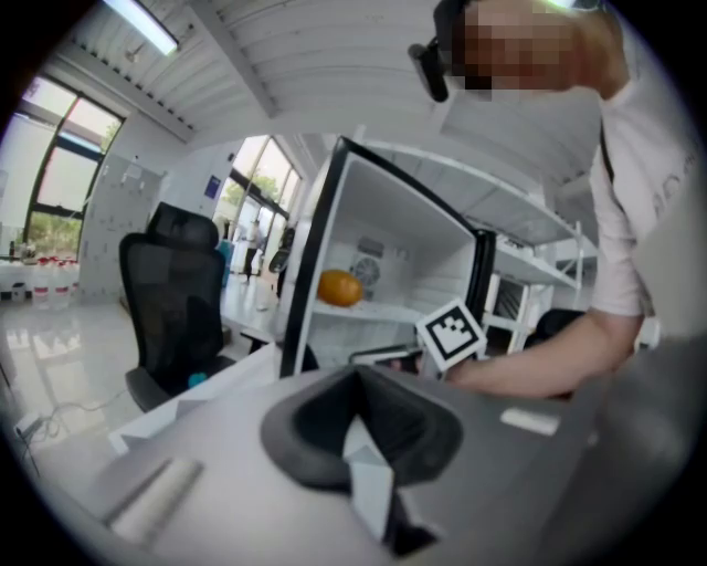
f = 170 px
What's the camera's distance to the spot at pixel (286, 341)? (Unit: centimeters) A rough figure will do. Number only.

21

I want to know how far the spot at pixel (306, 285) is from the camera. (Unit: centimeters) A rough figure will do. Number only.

21

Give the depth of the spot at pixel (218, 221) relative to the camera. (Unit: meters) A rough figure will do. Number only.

2.81

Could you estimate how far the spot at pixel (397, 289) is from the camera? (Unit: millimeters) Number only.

538

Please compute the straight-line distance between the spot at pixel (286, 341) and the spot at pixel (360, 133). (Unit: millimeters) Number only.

1171

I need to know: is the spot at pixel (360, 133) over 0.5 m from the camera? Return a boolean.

true

